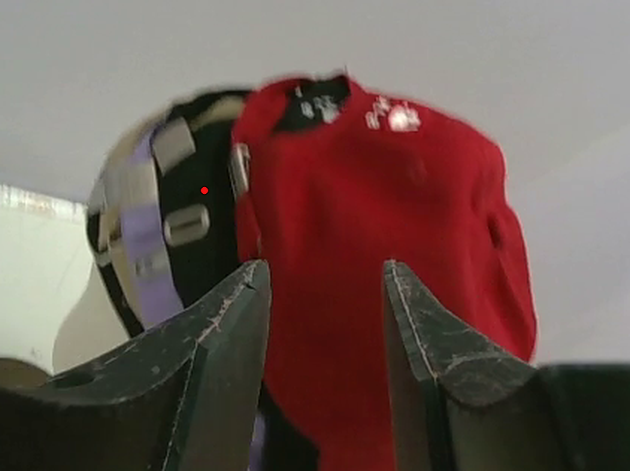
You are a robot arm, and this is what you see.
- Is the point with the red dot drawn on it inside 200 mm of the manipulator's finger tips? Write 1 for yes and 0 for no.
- 1
